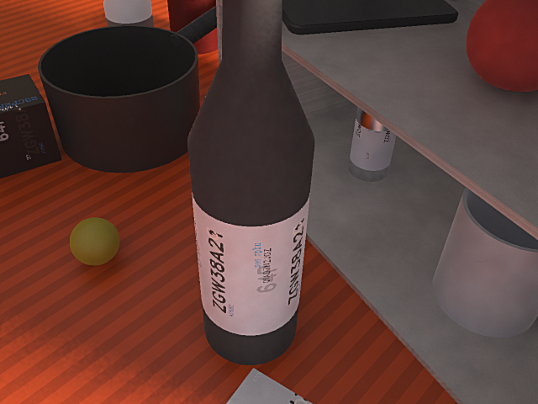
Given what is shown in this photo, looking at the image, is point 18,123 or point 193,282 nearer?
point 193,282

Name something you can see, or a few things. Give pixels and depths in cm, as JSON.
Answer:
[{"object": "pot", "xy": [123, 71], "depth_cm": 68.3}]

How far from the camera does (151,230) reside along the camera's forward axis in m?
0.523

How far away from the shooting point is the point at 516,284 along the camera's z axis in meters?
0.390

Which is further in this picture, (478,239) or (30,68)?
(30,68)

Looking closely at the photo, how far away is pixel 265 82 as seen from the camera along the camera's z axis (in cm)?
27.7

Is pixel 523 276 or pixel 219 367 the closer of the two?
pixel 523 276

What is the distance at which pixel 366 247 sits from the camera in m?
0.504

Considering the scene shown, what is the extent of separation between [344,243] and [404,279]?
65mm

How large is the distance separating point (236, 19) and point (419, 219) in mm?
340

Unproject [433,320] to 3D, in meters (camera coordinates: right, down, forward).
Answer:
(0.136, 0.098, 0.445)

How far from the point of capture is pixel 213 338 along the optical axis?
414 millimetres

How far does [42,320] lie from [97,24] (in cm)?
58.3

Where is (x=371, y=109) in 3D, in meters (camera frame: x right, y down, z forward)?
(0.070, -0.063, 0.369)

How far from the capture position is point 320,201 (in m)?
0.552

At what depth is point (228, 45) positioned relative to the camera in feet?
0.886

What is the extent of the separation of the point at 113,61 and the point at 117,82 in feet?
0.092

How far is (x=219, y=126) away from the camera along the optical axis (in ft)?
0.945
